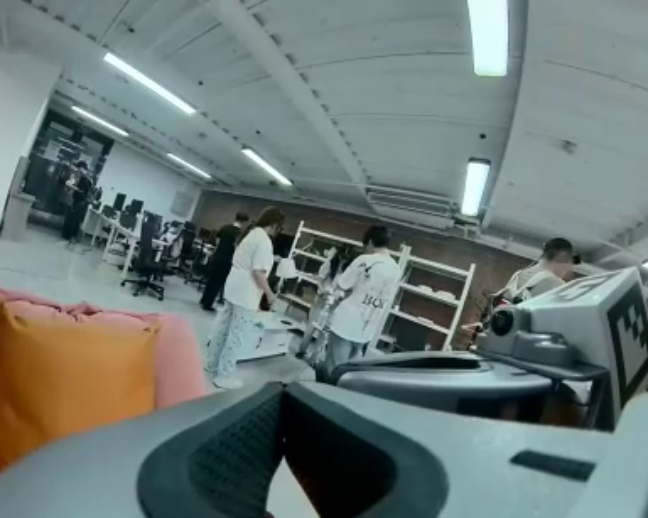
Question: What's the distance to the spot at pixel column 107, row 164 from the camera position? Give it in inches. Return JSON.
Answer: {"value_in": 154.1}

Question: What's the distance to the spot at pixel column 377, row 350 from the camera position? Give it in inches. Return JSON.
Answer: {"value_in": 152.6}

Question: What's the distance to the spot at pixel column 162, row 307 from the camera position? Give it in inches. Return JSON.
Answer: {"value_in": 115.9}

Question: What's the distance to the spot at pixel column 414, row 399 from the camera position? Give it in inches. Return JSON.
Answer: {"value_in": 4.1}

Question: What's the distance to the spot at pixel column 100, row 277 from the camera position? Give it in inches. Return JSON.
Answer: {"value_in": 110.9}

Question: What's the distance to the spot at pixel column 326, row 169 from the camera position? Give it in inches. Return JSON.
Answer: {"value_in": 173.8}

